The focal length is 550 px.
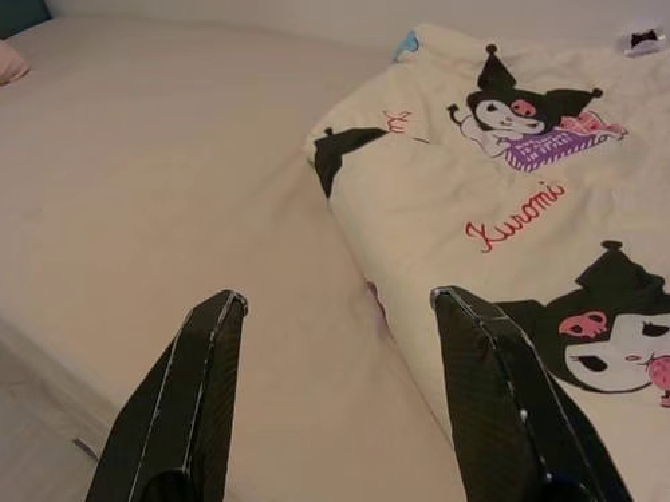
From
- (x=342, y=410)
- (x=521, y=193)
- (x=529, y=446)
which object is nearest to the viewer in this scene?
(x=529, y=446)

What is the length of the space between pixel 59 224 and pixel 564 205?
698 mm

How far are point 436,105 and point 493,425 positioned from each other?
87.2 cm

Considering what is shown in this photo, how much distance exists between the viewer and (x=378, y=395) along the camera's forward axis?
0.57 m

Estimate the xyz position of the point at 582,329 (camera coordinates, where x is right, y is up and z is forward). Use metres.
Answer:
(0.223, -0.072, 0.513)

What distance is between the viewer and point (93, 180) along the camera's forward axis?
0.88 metres

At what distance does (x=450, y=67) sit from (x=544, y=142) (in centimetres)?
24.2

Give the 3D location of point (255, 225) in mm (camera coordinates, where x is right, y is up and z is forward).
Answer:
(-112, 34, 768)

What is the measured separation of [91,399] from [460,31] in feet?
2.95

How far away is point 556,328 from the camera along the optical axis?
0.52 meters

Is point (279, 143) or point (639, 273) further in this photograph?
point (279, 143)

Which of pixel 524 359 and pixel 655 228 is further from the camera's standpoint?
pixel 655 228

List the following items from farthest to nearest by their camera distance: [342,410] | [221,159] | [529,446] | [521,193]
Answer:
[221,159] > [521,193] > [342,410] > [529,446]

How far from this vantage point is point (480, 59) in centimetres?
97.5

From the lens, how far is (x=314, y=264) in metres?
0.71

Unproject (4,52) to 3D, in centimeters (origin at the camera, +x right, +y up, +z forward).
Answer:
(-78.0, 46.9, 126.4)

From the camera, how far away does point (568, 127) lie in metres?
0.85

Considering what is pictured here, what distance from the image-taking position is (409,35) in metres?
1.05

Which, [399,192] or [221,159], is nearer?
[399,192]

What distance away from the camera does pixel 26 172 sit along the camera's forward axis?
0.91 m

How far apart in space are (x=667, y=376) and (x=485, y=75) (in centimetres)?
64.5

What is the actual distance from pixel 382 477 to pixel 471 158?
424 mm

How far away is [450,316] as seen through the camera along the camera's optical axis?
0.11 meters
